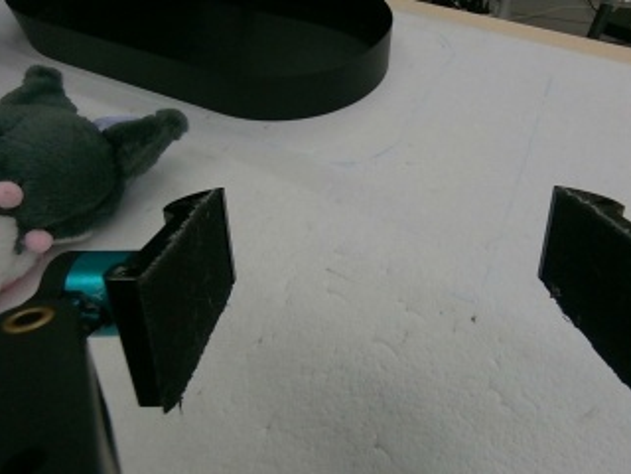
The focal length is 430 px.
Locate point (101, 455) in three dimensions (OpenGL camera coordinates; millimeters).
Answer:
(-23, -23, -48)

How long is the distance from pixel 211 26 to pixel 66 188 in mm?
219

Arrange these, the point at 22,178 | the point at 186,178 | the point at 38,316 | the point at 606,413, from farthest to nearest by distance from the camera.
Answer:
the point at 186,178, the point at 22,178, the point at 606,413, the point at 38,316

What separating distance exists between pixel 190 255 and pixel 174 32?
0.305m

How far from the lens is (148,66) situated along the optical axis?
0.271m

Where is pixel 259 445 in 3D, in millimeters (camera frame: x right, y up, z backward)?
(-18, -69, -144)

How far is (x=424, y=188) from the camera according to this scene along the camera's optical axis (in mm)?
218

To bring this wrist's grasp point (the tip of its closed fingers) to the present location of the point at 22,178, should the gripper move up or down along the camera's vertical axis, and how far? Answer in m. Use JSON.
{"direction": "up", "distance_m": 0.028}

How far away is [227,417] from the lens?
15.1 cm

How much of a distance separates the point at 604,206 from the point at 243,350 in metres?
0.130

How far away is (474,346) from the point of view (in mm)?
161

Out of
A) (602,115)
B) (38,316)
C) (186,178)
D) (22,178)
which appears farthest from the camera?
(602,115)

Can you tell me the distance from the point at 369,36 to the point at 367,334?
240mm

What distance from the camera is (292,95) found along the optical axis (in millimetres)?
250

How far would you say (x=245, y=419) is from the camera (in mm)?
150

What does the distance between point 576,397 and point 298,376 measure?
0.101m

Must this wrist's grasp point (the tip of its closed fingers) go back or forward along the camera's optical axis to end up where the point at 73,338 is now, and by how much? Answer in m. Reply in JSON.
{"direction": "back", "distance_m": 0.047}

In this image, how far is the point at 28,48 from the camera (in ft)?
1.091

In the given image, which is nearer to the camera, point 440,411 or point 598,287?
point 598,287

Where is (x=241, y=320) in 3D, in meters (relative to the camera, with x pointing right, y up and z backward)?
(-0.029, -0.034, -0.175)

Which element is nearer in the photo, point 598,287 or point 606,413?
point 598,287

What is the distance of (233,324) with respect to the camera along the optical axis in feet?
0.572

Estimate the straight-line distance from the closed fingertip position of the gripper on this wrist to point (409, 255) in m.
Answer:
0.084

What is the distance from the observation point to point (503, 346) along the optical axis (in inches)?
6.31

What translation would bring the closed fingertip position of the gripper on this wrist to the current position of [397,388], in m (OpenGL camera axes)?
(0.011, -0.048, -0.042)

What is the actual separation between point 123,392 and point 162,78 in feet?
0.632

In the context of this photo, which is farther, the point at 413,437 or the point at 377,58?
the point at 377,58
